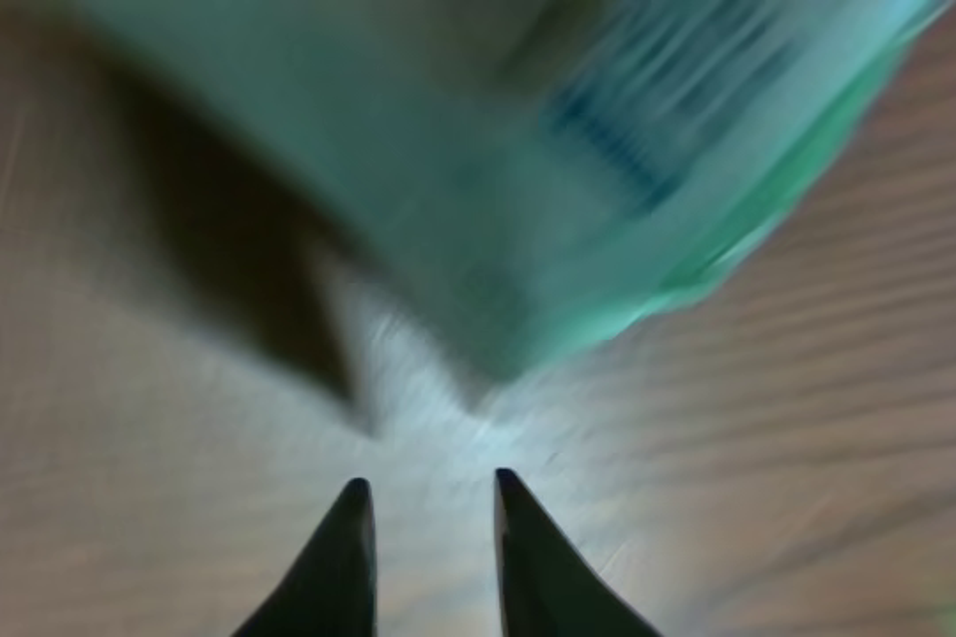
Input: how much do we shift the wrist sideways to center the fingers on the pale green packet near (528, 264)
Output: The side-to-side move that centers the gripper on the pale green packet near (528, 264) is 1.7 cm to the right.
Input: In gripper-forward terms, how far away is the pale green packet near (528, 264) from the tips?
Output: The gripper's remaining advance to be level with the pale green packet near (528, 264) is 1.3 cm.
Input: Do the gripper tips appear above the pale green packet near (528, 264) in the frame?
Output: No.
